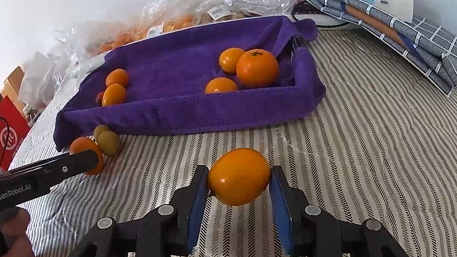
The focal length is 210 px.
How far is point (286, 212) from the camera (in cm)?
7.8
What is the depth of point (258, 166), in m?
0.11
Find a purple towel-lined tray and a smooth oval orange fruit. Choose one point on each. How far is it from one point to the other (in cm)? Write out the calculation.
Purple towel-lined tray: pixel (181, 110), depth ≈ 18.2 cm
Smooth oval orange fruit: pixel (239, 176), depth ≈ 10.4 cm
Offset in the image plane ≈ 6.3 cm
Depth offset = 18.2 - 10.4 = 7.8 cm
Distance = √(offset in the image plane² + depth offset²) = √(6.3² + 7.8²) = 10.0 cm
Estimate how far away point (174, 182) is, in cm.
16.0
